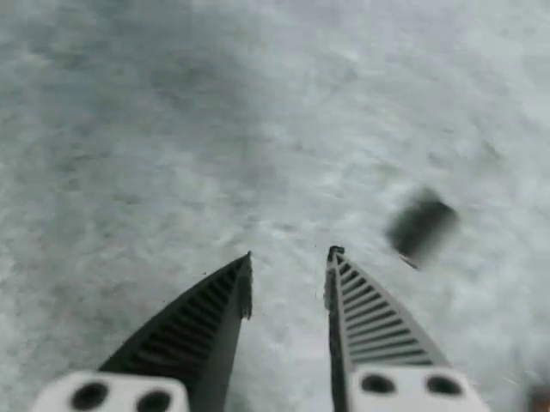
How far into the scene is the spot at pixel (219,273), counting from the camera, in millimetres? 120
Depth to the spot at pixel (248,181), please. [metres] 0.204
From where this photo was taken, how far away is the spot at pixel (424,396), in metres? 0.069
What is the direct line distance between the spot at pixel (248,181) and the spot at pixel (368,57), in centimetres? 9.1
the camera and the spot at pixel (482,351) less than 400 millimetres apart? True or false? True
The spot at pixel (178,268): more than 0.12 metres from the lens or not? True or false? True
